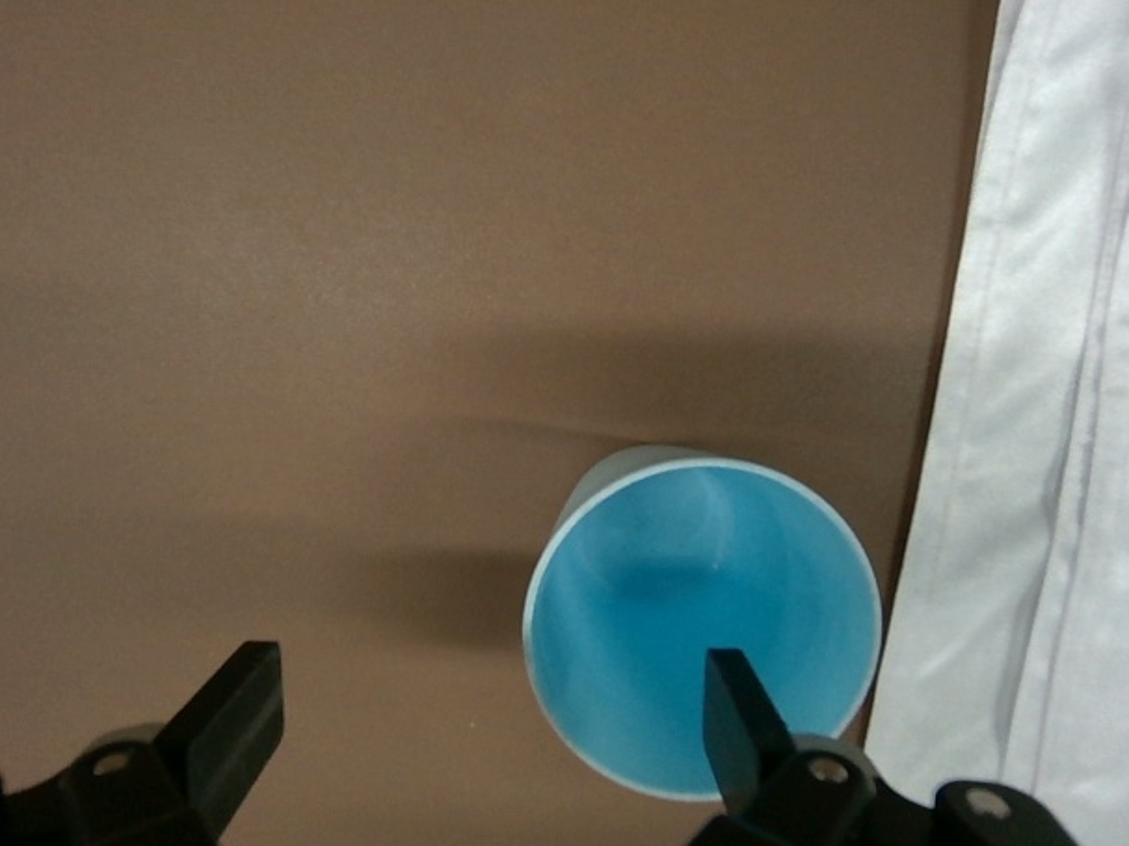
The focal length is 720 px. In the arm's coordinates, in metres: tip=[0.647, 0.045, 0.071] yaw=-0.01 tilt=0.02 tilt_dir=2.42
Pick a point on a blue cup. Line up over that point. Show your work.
Blue cup: at (685, 553)
Spot straight below the gripper: (511, 580)
Gap right in the image: about 0.056 m
Gap up in the image: about 0.009 m
Image right, in the arm's axes = (cos(yaw), sin(yaw)) = (cos(-0.01), sin(-0.01)) = (1.000, -0.010)
Image up, in the arm's axes = (-sin(yaw), cos(yaw)) = (0.010, 1.000)
Move = gap right * image right + gap up * image up = 0.056 * (1.000, -0.010) + 0.009 * (0.010, 1.000) = (0.056, 0.008) m
Target = tip + move = (0.647, 0.045) + (0.056, 0.008) = (0.703, 0.053) m
Distance to move = sqrt(0.056^2 + 0.008^2) = 0.057 m
Lined up already (within 0.02 m)? 0.057 >= 0.02, so no
